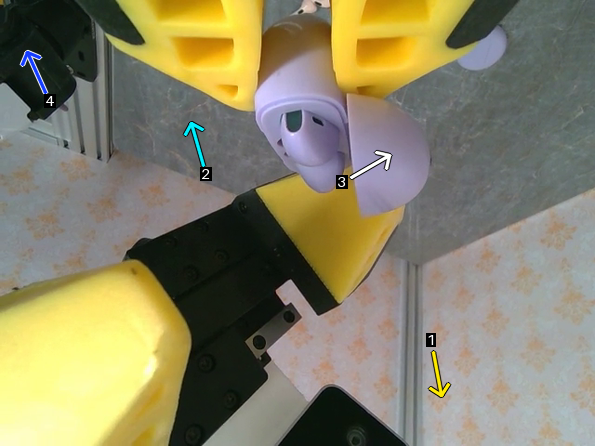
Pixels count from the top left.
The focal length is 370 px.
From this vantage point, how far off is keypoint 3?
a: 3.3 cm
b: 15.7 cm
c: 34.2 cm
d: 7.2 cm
d: 7.2 cm
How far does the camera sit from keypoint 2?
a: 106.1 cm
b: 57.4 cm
b: 57.4 cm
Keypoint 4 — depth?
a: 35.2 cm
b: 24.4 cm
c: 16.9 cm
a: 35.2 cm
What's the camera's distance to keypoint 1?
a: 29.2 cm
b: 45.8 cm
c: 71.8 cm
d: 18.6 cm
c: 71.8 cm
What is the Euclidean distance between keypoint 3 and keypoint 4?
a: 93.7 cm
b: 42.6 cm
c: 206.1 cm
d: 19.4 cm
b: 42.6 cm
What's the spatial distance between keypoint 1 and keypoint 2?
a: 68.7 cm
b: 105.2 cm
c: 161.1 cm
a: 68.7 cm
